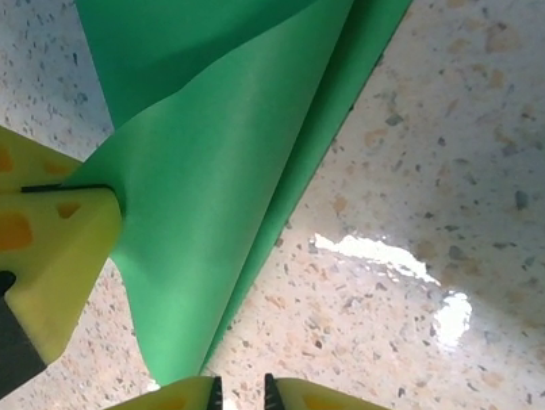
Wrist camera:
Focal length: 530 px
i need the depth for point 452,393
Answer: 11.3 cm.
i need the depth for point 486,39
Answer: 8.9 cm.
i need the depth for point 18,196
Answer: 11.0 cm.
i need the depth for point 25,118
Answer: 18.6 cm.
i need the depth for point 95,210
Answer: 11.7 cm.
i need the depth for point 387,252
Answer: 11.2 cm.
